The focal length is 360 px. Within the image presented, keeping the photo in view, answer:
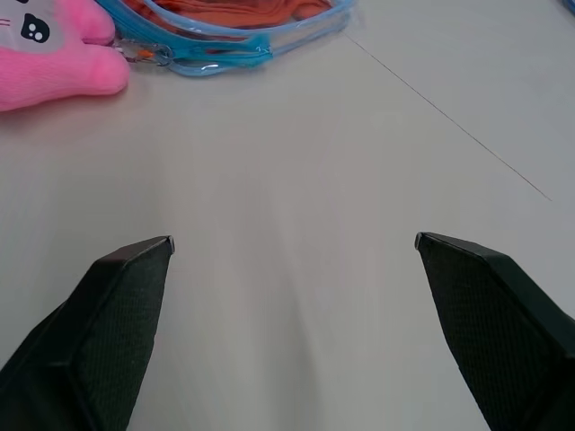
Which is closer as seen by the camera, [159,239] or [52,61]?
[159,239]

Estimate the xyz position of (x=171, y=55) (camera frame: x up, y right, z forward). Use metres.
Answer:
(0.109, -0.074, 0.236)

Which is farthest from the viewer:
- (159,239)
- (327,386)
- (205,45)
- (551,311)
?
(205,45)

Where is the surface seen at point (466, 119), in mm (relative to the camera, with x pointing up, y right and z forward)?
(83, 157, 298)

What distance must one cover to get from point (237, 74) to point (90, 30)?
4.03 inches

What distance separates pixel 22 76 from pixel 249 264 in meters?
0.15

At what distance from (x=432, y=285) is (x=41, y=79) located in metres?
0.20

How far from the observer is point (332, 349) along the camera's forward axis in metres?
0.18

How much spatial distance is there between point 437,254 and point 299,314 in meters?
0.11

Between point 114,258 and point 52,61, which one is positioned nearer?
point 114,258

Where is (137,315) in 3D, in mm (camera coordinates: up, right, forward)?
(-21, -31, 76)

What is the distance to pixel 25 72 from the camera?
0.17 metres

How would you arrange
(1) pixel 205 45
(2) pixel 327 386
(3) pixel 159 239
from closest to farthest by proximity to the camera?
1. (3) pixel 159 239
2. (2) pixel 327 386
3. (1) pixel 205 45

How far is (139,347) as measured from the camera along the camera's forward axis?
0.08 metres

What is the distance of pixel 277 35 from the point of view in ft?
0.87

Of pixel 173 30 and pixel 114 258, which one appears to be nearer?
pixel 114 258

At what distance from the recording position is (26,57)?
0.569 feet

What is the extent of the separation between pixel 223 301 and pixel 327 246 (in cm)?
6.8

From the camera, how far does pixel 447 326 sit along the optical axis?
85 mm

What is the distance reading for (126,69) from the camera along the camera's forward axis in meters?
0.22

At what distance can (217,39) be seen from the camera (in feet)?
0.77

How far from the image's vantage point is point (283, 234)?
0.683 ft

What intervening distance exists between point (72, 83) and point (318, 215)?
15.7cm
